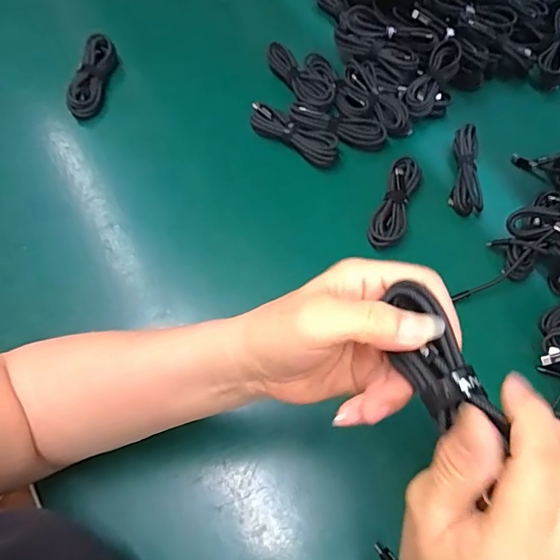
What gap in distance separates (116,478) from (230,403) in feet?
0.570

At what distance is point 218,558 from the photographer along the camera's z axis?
0.356 m

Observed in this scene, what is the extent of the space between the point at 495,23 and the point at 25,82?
1.832 ft

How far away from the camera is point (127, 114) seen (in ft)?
1.997

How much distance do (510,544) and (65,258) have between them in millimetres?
458

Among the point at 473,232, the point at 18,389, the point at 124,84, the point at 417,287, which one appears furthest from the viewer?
the point at 124,84

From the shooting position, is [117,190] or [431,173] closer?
[431,173]

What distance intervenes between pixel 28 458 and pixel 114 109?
1.346 feet

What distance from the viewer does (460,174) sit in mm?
493

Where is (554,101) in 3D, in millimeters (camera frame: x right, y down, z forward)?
(362, -234, 589)

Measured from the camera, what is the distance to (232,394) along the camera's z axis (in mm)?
282

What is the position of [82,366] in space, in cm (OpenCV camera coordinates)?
(-12.0, 5.5, 32.2)

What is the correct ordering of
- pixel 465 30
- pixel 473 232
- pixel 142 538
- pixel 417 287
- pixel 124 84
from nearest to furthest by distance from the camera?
pixel 417 287, pixel 142 538, pixel 473 232, pixel 465 30, pixel 124 84

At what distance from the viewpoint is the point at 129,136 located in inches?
23.65

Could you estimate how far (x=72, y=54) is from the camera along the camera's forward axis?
62.6cm

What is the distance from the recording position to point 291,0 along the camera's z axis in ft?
2.328

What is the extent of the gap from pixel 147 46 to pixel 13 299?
0.392m

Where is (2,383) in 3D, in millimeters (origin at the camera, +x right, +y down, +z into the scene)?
(-171, 68, 333)

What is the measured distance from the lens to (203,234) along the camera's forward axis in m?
0.655

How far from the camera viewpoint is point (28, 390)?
331 mm

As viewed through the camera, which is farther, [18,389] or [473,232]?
[473,232]

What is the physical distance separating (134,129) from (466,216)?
1.312 ft

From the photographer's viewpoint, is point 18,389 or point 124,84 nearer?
point 18,389
